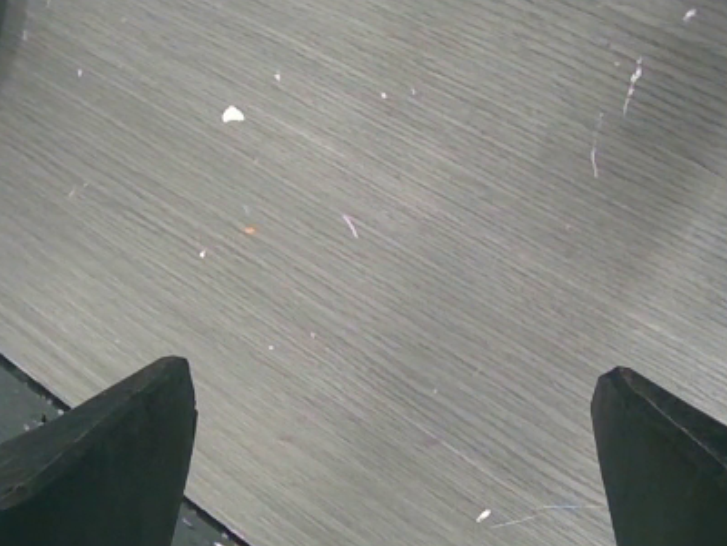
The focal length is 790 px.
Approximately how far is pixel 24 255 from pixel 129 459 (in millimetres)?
319

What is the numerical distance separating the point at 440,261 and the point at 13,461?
20.3 cm

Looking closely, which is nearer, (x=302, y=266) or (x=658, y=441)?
(x=658, y=441)

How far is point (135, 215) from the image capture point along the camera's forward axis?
356 millimetres

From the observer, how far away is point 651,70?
0.760 ft

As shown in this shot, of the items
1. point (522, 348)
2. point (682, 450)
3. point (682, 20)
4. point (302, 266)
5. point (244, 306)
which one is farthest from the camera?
point (244, 306)

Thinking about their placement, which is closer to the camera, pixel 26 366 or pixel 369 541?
pixel 369 541

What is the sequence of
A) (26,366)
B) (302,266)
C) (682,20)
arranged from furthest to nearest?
(26,366)
(302,266)
(682,20)

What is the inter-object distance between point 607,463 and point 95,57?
0.940ft

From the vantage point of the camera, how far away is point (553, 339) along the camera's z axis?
272 mm

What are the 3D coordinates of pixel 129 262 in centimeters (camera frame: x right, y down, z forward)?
(-10.6, -0.4, 36.7)

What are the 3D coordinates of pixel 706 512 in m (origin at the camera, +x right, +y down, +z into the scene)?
(0.042, 0.029, 0.093)

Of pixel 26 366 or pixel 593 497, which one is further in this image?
pixel 26 366

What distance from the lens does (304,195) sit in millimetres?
308

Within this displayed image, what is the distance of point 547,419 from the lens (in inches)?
11.07

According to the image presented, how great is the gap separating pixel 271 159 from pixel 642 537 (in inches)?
8.87

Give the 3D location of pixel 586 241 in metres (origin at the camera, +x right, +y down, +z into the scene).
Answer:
(0.074, -0.010, 0.256)

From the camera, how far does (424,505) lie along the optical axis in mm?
321

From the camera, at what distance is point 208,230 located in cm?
33.7

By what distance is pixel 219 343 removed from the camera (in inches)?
13.88

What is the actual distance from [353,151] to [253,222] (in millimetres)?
58

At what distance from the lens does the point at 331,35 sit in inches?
11.12
